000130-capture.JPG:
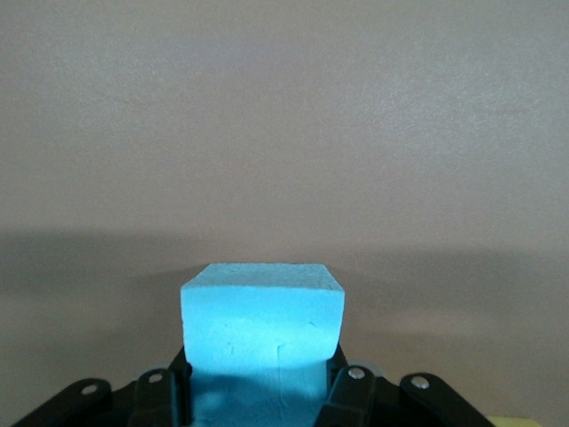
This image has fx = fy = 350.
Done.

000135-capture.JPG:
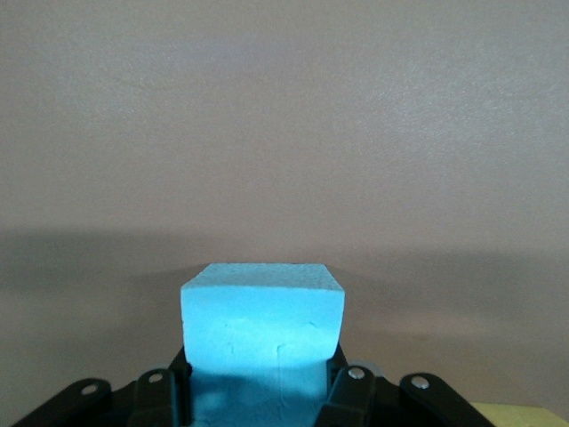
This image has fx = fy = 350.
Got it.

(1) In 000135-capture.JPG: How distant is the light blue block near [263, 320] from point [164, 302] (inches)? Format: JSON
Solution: {"estimate_in": 3.6}
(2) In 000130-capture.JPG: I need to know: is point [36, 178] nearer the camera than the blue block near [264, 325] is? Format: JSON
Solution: {"estimate": false}
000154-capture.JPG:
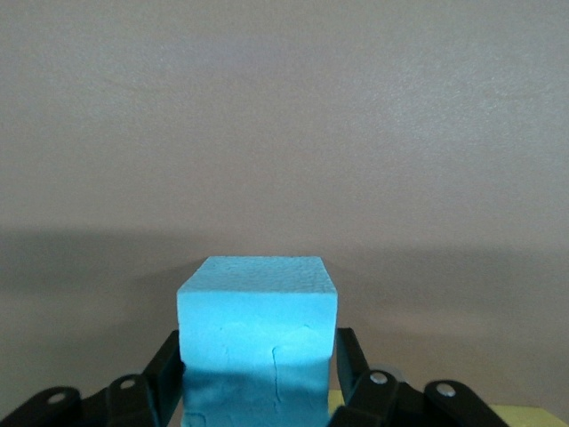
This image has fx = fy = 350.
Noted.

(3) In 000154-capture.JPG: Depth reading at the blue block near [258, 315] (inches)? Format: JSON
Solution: {"estimate_in": 4.9}
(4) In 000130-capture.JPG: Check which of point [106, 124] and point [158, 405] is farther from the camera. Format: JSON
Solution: {"estimate": "point [106, 124]"}
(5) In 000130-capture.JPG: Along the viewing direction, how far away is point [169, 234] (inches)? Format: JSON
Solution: {"estimate_in": 7.2}
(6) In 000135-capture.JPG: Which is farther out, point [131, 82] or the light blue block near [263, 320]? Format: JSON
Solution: {"estimate": "point [131, 82]"}
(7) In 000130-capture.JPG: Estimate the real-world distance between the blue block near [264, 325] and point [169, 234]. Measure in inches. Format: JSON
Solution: {"estimate_in": 3.4}
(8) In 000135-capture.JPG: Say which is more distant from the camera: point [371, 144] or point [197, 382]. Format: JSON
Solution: {"estimate": "point [371, 144]"}
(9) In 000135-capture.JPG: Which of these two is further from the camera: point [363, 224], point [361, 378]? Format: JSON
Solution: {"estimate": "point [363, 224]"}
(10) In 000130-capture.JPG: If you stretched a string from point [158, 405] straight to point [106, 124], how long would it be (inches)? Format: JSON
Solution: {"estimate_in": 5.5}
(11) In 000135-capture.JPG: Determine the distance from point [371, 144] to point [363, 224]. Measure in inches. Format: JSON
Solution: {"estimate_in": 1.7}
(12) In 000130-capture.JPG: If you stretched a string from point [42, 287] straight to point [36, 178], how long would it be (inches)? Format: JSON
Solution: {"estimate_in": 2.3}
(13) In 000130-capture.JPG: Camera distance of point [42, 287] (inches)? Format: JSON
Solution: {"estimate_in": 7.2}
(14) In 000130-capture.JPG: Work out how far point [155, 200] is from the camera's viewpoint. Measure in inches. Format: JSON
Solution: {"estimate_in": 7.1}
